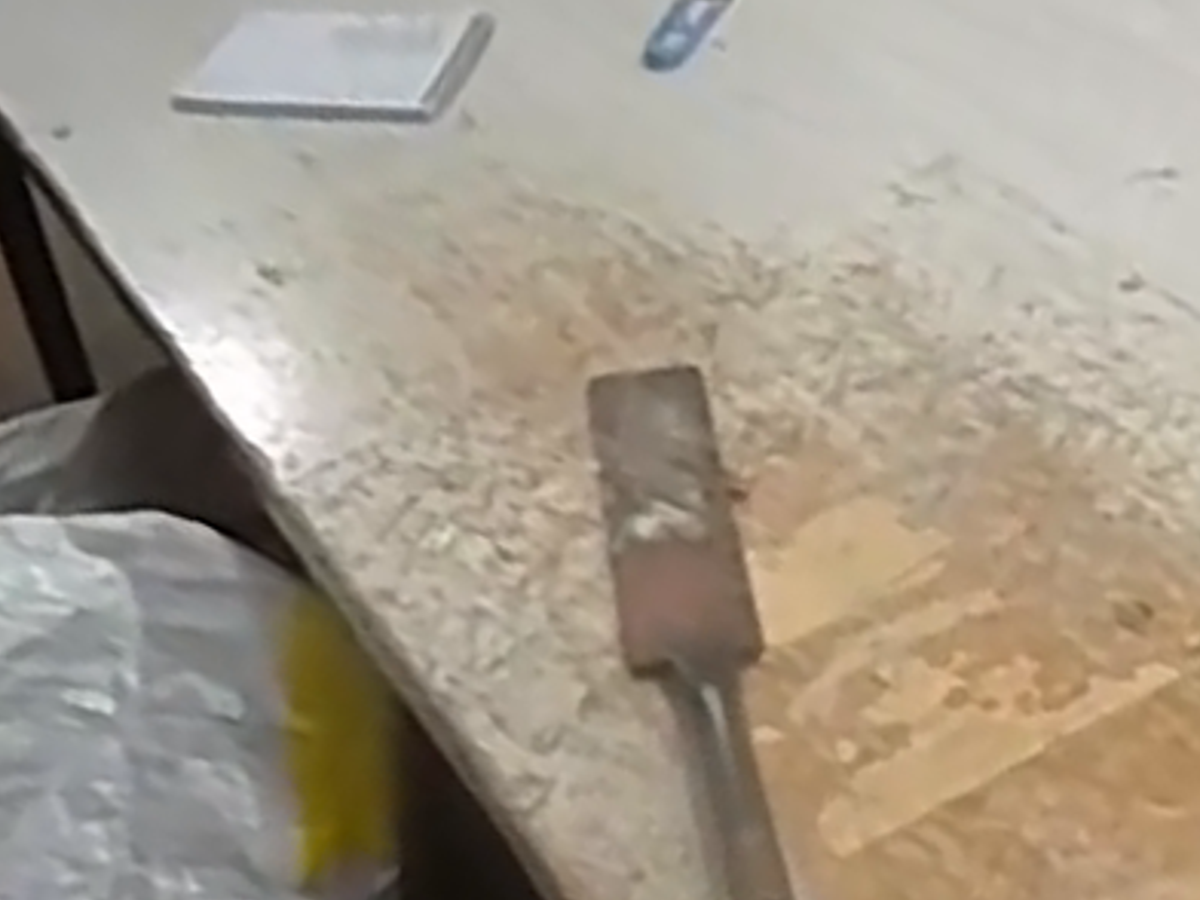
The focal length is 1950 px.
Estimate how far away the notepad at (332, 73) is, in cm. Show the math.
Edges: (195, 67), (473, 67)
Real size ~ 15.2 cm
Size in the image = 473 - 195 = 278 px
Distance = focal length * real size / size in the image = 1950 * 15.2 / 278 = 106.6 cm
